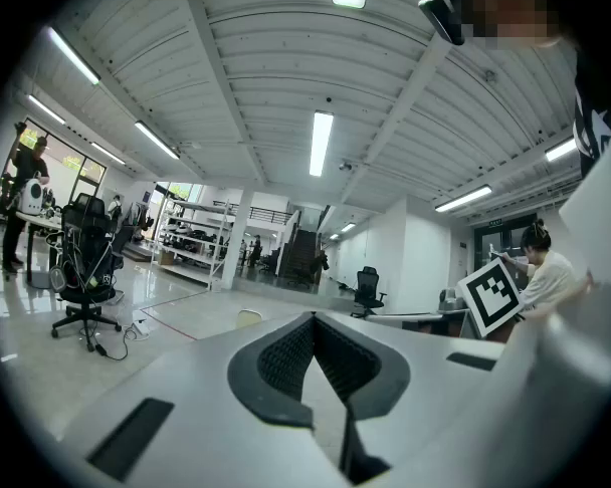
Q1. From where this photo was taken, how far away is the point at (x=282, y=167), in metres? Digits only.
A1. 3.000

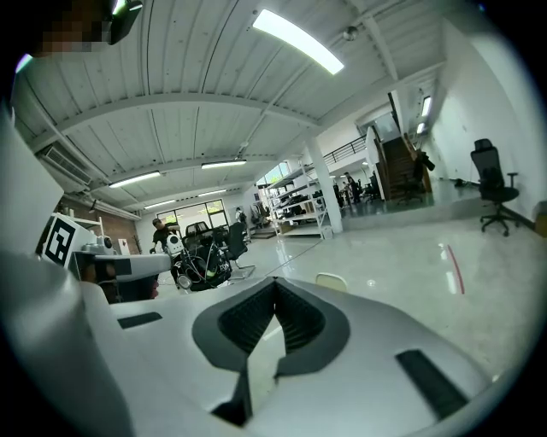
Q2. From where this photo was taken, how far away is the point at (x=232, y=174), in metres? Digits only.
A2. 4.706

